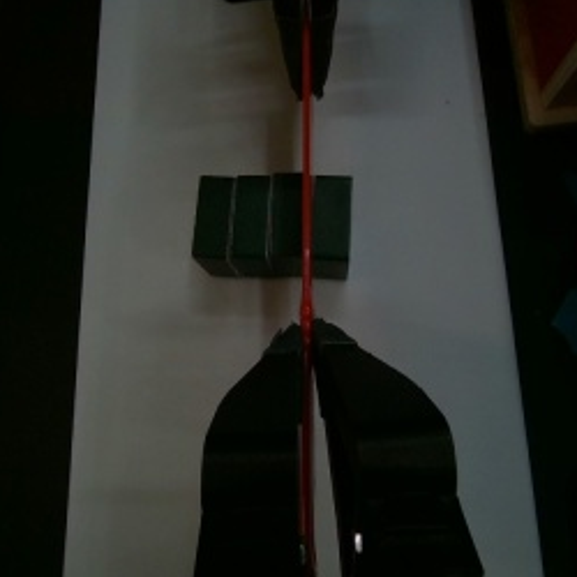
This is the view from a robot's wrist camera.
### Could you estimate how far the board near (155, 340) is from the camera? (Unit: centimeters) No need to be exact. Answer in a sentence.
Looking through the camera, the board near (155, 340) is about 23 cm away.

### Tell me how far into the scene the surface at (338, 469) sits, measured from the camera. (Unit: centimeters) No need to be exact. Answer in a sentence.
The camera sees the surface at (338, 469) at a depth of 11 cm.

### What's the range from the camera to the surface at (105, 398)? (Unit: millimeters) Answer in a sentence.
The distance between the lens and the surface at (105, 398) is 231 mm.

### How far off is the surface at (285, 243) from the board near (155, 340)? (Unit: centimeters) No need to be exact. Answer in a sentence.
The actual distance between the board near (155, 340) and the surface at (285, 243) is close to 10 cm.

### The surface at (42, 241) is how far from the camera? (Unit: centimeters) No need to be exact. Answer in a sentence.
The depth of the surface at (42, 241) is 25 cm.

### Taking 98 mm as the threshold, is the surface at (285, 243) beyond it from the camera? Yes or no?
Yes.

